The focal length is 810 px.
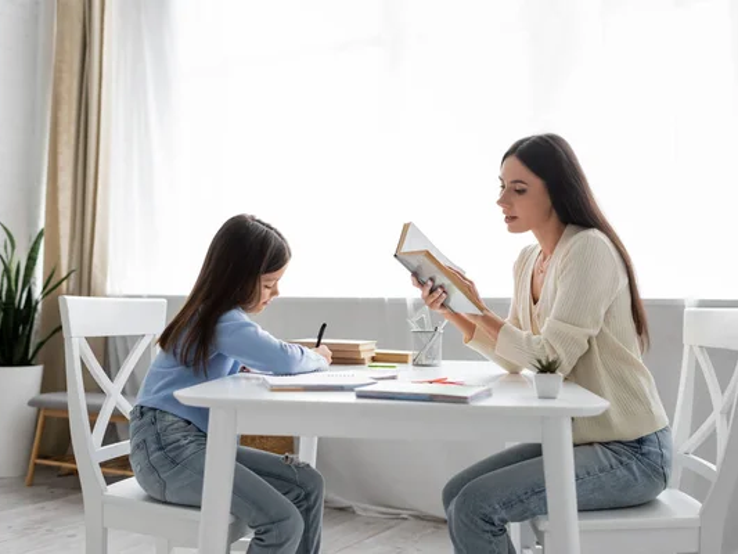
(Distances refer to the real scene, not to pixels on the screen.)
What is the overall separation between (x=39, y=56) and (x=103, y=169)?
841 millimetres

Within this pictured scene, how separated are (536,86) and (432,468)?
140cm

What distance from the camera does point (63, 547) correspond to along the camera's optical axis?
102 inches

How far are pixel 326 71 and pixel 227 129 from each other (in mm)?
536

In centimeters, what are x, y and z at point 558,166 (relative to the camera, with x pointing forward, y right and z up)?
(171, 40, 23)

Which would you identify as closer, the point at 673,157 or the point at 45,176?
the point at 673,157

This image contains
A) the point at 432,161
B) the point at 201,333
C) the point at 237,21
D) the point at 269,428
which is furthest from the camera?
the point at 237,21

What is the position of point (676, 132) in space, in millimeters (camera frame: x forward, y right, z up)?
(2530, 964, 454)

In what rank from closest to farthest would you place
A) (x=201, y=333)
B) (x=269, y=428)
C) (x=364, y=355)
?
(x=269, y=428) < (x=201, y=333) < (x=364, y=355)

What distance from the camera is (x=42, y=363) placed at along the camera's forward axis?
394cm

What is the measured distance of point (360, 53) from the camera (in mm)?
3218

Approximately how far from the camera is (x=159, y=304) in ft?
6.67

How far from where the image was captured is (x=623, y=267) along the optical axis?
1.61m

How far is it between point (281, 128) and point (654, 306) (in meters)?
1.69

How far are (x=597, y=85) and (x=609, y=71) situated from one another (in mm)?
58

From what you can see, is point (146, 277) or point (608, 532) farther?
point (146, 277)

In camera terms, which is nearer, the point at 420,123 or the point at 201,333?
the point at 201,333

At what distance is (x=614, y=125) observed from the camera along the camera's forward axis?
2638 mm

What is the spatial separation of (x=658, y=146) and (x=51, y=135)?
278 cm

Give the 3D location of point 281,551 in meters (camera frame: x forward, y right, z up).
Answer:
(1.41, -0.15, -0.48)

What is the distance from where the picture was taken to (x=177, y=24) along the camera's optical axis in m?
3.75

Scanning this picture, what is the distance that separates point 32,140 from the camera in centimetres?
415

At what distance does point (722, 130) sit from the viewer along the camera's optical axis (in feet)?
8.07
